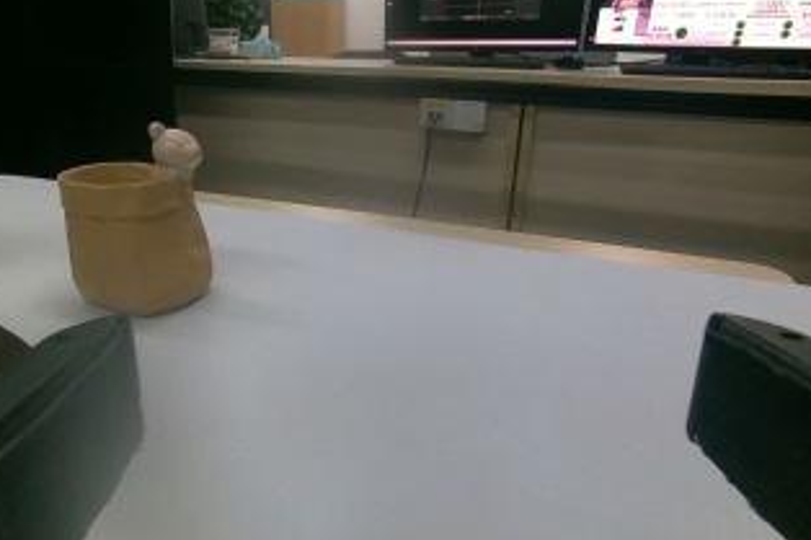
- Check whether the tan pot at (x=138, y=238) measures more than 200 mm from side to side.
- No.
